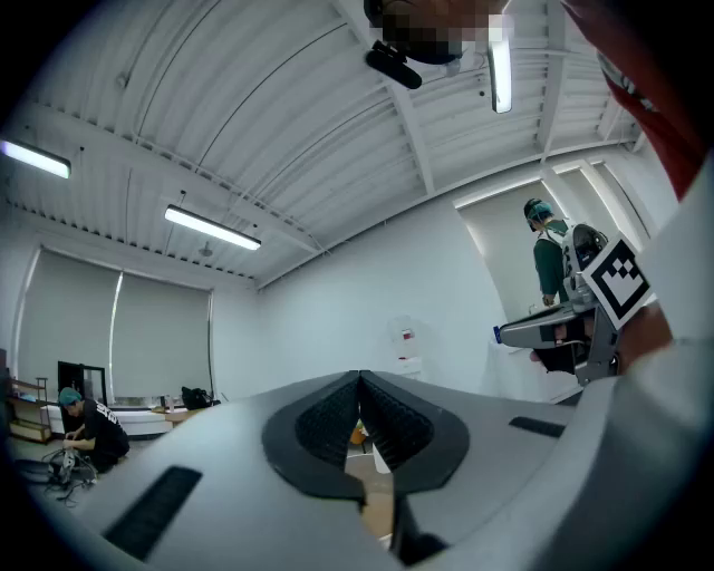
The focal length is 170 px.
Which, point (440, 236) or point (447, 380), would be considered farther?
point (440, 236)

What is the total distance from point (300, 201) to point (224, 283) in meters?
2.275

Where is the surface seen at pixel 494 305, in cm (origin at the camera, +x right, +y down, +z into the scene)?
(147.1, 18.6, 150.5)

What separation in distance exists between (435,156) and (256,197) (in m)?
2.258

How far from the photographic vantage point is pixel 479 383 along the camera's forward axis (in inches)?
56.66

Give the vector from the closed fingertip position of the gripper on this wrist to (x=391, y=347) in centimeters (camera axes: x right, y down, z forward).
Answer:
(41.2, 68.9, 189.0)

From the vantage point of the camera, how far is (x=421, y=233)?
2028 millimetres

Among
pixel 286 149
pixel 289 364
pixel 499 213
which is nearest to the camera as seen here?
pixel 286 149

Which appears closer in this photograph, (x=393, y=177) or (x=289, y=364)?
(x=393, y=177)

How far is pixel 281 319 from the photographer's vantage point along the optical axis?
10.129 ft

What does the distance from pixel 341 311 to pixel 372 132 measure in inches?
87.80

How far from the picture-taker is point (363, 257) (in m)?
2.403

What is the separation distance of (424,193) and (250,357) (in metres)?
4.071

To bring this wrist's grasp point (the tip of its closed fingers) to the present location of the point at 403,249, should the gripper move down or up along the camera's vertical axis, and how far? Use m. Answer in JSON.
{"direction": "up", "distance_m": 0.555}

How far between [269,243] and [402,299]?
2.563 meters

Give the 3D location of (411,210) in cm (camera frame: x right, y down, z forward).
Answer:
(74.1, -106.7, 213.7)

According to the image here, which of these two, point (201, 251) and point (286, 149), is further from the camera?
point (201, 251)

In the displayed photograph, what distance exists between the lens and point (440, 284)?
183.6 centimetres

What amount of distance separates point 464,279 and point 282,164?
7.779 ft

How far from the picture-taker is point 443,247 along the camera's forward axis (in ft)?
6.137

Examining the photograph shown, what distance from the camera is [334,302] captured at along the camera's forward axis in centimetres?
253.6

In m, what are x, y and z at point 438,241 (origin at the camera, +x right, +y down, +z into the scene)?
(1.001, -0.567, 1.905)

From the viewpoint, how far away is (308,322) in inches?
107.87

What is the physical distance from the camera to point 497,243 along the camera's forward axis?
156.6 cm

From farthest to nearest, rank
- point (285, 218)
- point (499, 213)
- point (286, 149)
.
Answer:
point (285, 218), point (499, 213), point (286, 149)

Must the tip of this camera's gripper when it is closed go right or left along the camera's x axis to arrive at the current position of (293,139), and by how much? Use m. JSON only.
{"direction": "left", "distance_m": 0.616}

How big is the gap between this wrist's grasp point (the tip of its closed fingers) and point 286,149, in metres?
2.027
